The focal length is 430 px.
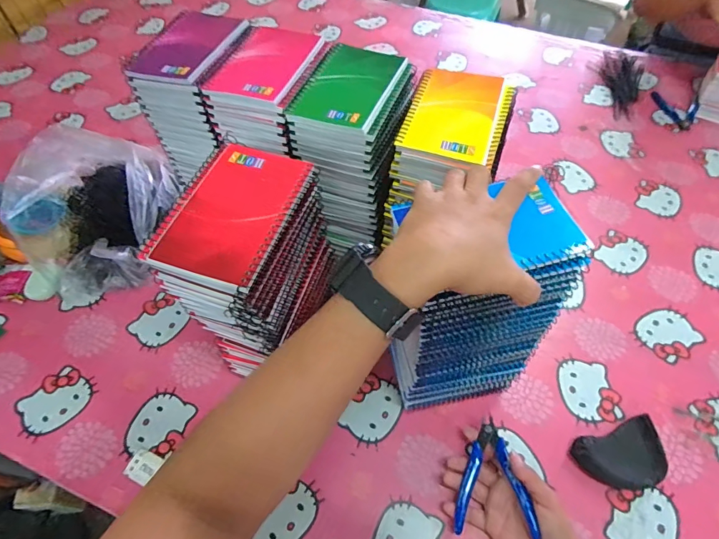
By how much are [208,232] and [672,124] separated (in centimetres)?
96.5

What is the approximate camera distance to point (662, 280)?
0.644 m

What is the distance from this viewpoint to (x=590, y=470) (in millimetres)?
486

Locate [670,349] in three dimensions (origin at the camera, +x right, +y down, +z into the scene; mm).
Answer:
(428, 110, 576)

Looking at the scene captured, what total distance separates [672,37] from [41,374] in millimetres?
1501

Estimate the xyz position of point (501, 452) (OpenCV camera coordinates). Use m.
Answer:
(0.157, 0.202, 0.467)

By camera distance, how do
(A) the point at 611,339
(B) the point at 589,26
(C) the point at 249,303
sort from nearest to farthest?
(C) the point at 249,303 → (A) the point at 611,339 → (B) the point at 589,26

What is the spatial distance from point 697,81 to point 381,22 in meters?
0.780

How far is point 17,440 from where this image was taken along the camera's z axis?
51.6 cm

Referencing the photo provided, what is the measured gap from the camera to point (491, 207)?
0.316m

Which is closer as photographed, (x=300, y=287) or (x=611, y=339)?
(x=300, y=287)

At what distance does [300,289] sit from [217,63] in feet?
0.928

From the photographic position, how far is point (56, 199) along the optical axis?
2.251 ft

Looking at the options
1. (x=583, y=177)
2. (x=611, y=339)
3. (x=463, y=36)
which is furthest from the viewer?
(x=463, y=36)

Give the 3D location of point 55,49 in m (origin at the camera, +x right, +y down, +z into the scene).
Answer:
(-0.831, -0.602, 1.182)

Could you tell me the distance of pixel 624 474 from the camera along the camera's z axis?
480mm

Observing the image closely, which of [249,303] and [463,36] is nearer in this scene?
[249,303]

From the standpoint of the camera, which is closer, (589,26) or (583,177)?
(583,177)

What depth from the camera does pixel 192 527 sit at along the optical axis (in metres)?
0.255

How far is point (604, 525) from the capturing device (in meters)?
0.460

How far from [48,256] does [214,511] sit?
575 millimetres

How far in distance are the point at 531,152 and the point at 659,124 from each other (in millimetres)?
307

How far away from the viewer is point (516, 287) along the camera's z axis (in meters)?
0.294
